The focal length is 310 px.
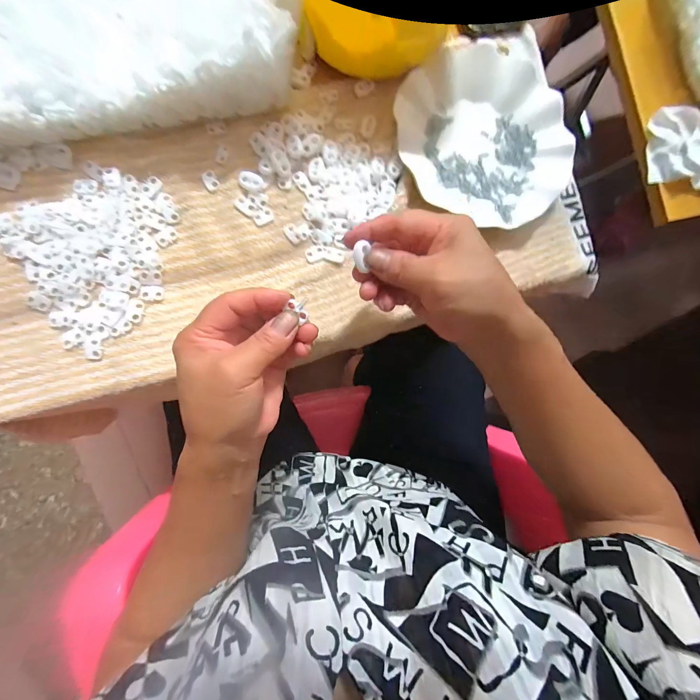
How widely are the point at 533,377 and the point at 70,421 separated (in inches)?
17.07

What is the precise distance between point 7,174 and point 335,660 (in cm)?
42.9

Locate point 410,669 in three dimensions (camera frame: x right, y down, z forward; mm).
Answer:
(30, 159, 157)

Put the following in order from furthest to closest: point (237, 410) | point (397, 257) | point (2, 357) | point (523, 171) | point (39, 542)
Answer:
point (39, 542) → point (523, 171) → point (2, 357) → point (397, 257) → point (237, 410)

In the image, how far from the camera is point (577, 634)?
0.501 ft

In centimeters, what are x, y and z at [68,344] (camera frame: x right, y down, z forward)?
(-23.5, -0.4, 26.3)

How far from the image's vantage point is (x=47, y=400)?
262 millimetres

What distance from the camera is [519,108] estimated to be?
33.6 centimetres

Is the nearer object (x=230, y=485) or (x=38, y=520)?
(x=230, y=485)

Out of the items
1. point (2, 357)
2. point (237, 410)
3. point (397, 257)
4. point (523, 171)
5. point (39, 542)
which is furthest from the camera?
point (39, 542)

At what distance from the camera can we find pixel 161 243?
28.1 cm

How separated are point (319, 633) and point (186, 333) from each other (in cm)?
18.6

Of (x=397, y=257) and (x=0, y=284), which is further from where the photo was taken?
(x=0, y=284)

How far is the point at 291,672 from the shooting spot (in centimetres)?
15.2

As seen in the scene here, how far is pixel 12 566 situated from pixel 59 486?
18.4 cm

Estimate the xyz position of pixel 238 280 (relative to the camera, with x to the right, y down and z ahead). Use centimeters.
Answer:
(-10.2, -6.4, 28.9)

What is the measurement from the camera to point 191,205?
11.36 inches

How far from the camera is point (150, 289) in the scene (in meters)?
0.278

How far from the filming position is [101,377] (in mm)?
270

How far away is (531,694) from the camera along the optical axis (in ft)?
0.443

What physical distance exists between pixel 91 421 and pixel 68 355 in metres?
0.109

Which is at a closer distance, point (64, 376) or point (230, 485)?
point (230, 485)

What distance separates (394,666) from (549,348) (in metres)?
0.200
